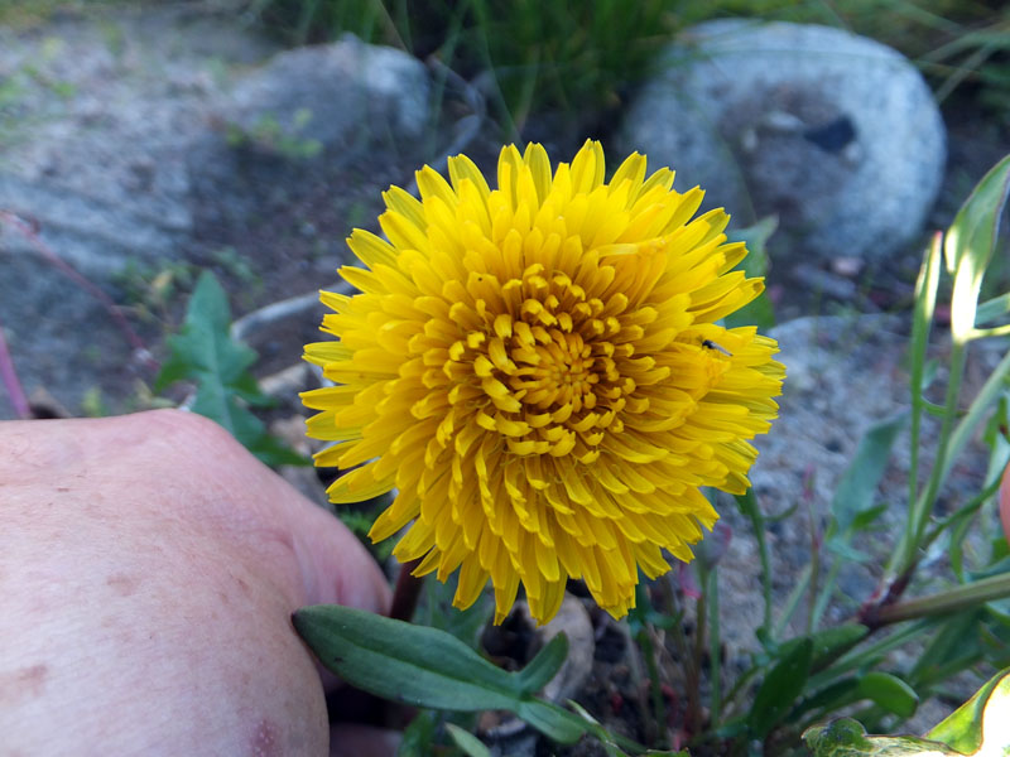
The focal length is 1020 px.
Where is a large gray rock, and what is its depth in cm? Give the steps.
Position in the image: (798, 134)
Edge pixels: (649, 83), (939, 184)
Size in the image = √((939 - 649)² + (184 - 83)²) = 307 px
Actual size ≈ 10.0 cm
Distance from the camera = focal length × actual size / size in the image = 1020 × 10.0 / 307 = 33.2 cm
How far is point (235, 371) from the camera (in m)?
0.206
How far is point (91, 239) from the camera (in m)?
0.271
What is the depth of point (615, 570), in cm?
13.7
